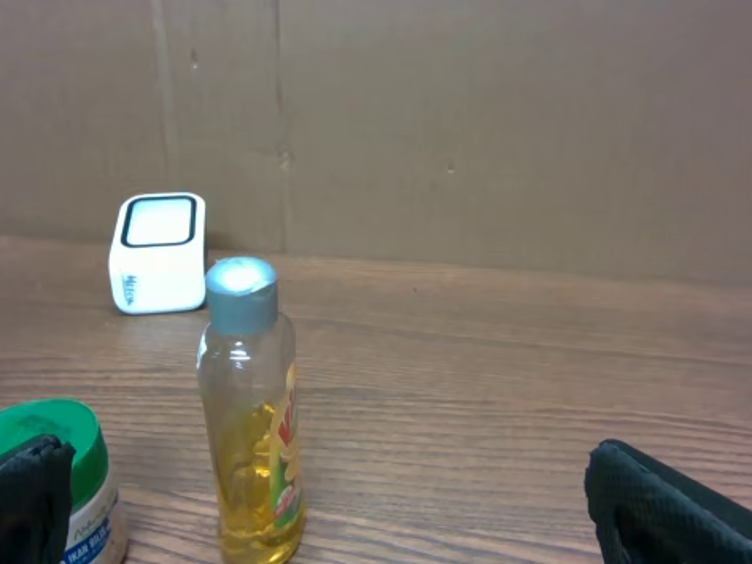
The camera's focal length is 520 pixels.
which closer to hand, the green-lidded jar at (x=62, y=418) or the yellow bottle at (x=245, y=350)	The yellow bottle
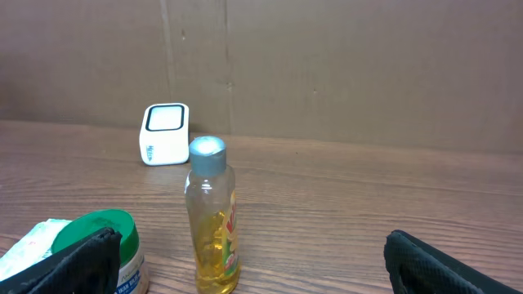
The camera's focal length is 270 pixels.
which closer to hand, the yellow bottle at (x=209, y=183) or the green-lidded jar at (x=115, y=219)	The yellow bottle
